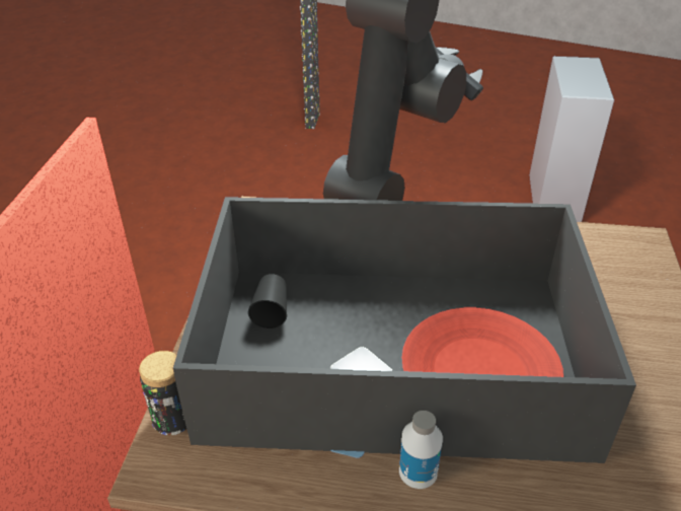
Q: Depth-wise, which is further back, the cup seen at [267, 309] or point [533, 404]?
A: the cup seen at [267, 309]
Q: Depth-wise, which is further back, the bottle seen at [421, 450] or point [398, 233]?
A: point [398, 233]
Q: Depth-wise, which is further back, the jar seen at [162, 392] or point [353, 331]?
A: point [353, 331]
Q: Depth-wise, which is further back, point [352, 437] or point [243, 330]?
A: point [243, 330]
